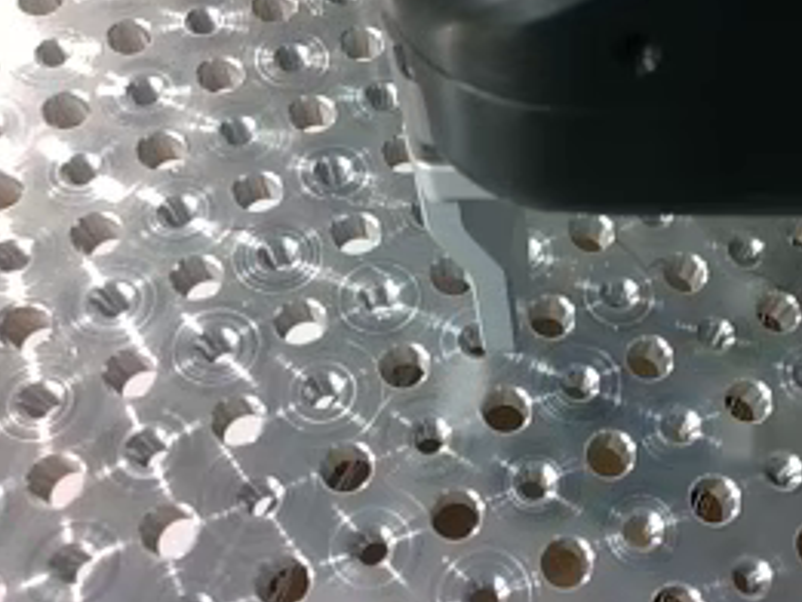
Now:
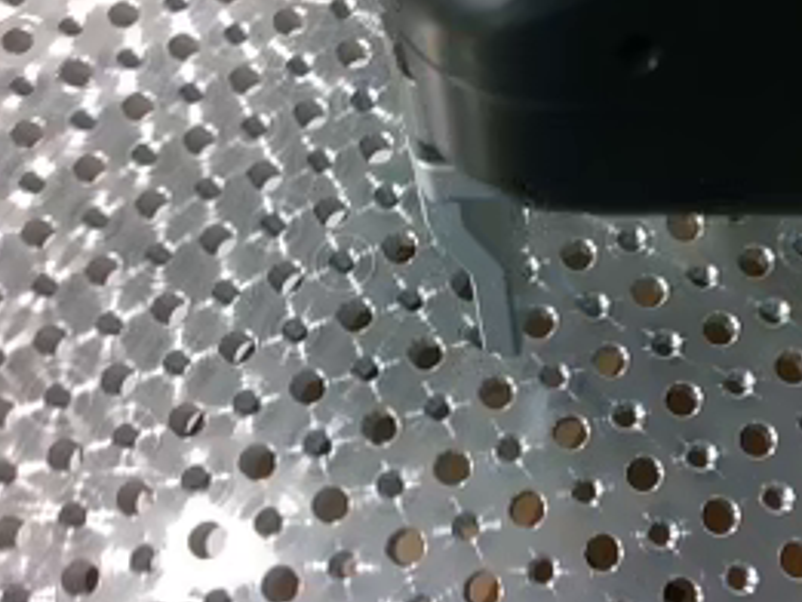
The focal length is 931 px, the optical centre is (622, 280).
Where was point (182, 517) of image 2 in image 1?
out of view
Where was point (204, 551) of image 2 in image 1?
out of view
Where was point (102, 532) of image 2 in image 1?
out of view
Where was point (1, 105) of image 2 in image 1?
out of view
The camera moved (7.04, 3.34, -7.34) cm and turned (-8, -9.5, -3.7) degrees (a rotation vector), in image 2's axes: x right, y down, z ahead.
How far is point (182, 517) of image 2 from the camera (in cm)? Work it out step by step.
In image 1: out of view, so can't triangulate
Estimated depth ≈ 21.5 cm
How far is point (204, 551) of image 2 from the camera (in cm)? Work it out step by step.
In image 1: out of view, so can't triangulate
Estimated depth ≈ 21.3 cm
